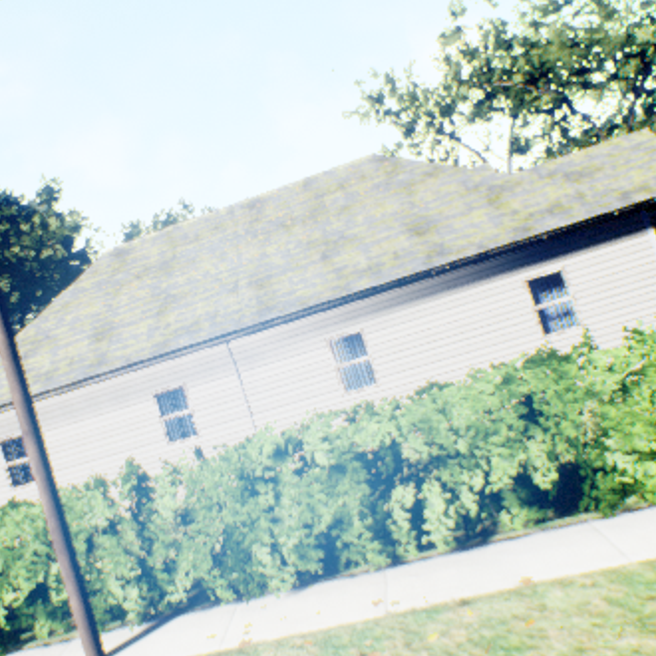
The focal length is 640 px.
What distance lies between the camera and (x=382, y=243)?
58.1 ft

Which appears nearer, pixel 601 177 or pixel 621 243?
pixel 621 243

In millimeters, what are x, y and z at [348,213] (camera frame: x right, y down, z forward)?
(502, -3469, 19332)

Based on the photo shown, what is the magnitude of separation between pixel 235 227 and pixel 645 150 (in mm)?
11697

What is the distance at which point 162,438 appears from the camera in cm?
1718

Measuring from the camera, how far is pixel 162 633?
24.0ft

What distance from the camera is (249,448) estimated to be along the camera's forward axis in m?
8.31

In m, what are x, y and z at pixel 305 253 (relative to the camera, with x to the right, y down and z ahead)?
(-0.77, -2.18, 18.44)

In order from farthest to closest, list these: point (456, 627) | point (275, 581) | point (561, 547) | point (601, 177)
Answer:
point (601, 177), point (275, 581), point (561, 547), point (456, 627)

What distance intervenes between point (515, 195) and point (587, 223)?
2.26 m

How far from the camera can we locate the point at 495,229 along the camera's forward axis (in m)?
16.8

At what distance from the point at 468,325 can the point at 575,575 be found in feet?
35.0

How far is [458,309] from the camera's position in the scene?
16.6 meters

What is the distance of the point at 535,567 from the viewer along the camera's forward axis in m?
6.63

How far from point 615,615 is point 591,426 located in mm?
6160

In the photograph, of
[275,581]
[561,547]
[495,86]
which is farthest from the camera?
[495,86]

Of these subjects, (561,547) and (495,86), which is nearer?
(561,547)

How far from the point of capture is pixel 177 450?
1715 centimetres

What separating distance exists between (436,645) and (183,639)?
2.93 metres

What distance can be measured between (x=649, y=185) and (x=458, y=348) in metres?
6.10

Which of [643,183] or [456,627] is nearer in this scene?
[456,627]

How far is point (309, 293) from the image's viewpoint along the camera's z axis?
16993 millimetres

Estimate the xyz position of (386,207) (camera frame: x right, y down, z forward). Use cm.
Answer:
(158, -355, 1898)
